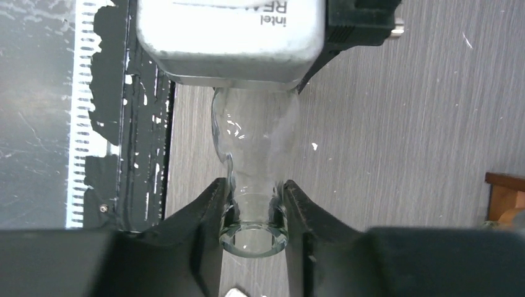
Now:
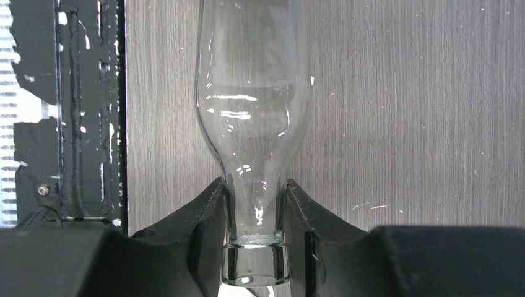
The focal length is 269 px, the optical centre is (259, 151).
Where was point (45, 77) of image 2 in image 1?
[112, 124]
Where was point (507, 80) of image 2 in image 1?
[469, 162]
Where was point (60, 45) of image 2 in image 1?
[125, 100]
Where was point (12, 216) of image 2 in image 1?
[79, 224]
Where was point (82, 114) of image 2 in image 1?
[136, 153]
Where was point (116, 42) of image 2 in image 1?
[167, 101]
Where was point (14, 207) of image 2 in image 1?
[81, 218]
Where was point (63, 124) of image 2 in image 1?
[121, 160]
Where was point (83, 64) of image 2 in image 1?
[141, 116]
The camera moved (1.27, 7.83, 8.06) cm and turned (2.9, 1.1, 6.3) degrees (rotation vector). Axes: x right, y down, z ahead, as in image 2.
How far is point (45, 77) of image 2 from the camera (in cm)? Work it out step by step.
Same point in image 1: (112, 124)
Lens distortion: small
With the camera's turn undone = (112, 124) rotated by (-2.9, -1.1, -6.3) degrees = (104, 154)
Parallax in y = 154 − 77 = 77 px
Pixels from centre = 154 − 151 = 3 px
Depth = (focal length × move down − pixels from centre × move ahead) / parallax = (269 × 7.83 − 3 × 8.06) / 77 = (2106.27 − 24.18) / 77 = 2082.09 / 77 = 27.0 cm
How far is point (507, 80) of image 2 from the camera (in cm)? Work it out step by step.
Same point in image 1: (469, 162)
Lens distortion: small
With the camera's turn undone = (469, 162) rotated by (-2.9, -1.1, -6.3) degrees = (462, 153)
Parallax in y = 153 − 80 = 73 px
Pixels from centre = 153 − 151 = 2 px
Depth = (focal length × move down − pixels from centre × move ahead) / parallax = (269 × 7.83 − 2 × 8.06) / 73 = (2106.27 − 16.12) / 73 = 2090.15 / 73 = 28.6 cm
